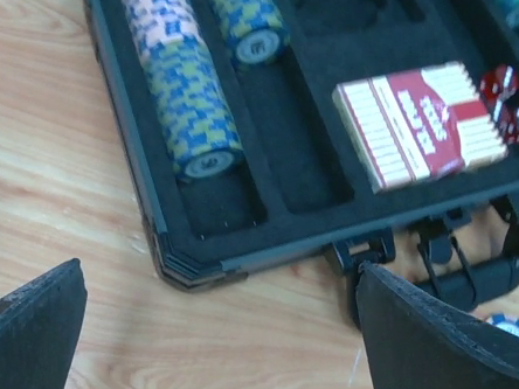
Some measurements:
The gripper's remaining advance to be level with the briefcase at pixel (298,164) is 12.9cm.
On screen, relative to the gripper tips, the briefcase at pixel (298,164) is higher.
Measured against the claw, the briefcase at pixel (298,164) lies right.
